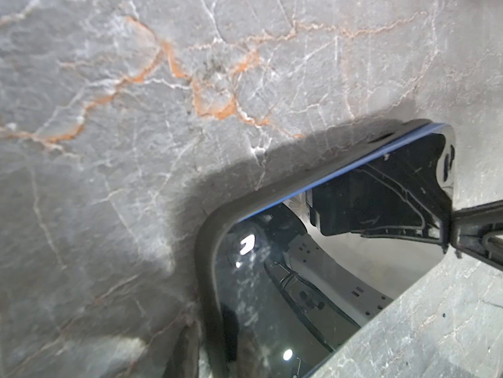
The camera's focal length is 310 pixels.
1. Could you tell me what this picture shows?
A dark, glossy object with rounded corners and a blue edge lies on a grey marble-patterned surface with white and orange veins, reflecting what looks like machinery and a bright light.
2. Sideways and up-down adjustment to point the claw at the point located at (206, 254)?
You'd go 0.2 centimeters to the left and 2.2 centimeters up.
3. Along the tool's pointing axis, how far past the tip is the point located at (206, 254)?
It's 1.1 centimeters.
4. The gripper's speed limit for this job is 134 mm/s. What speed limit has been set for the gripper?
The gripper's speed limit is 134 mm/s.
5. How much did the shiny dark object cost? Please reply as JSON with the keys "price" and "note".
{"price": null, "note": "The photo doesn't show what the object cost, so I can't tell."}
